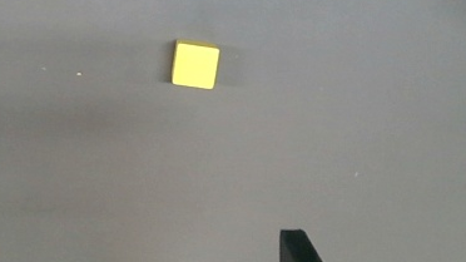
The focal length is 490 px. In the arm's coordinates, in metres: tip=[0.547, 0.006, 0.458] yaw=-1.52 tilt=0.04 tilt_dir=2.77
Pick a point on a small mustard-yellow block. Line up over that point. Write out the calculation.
Small mustard-yellow block: at (196, 62)
Spot straight below the gripper: (163, 55)
Offset right in the picture ≈ 0.039 m
Offset up in the picture ≈ -0.003 m
Picture right, in the arm's axes = (cos(yaw), sin(yaw)) = (cos(-1.52), sin(-1.52)) = (0.051, -0.999)
Picture up, in the arm's axes = (-sin(yaw), cos(yaw)) = (0.999, 0.051)
Move = offset right × picture right + offset up × picture up = 0.039 × (0.051, -0.999) + (-0.003) × (0.999, 0.051) = (-0.001, -0.039) m
New position = tip + move = (0.547, 0.006) + (-0.001, -0.039) = (0.546, -0.033) m
Distance to move = √((-0.001)² + (-0.039)²) = 0.039 m
Lined up before moving (within 0.02 m)? 0.039 ≥ 0.02, so no
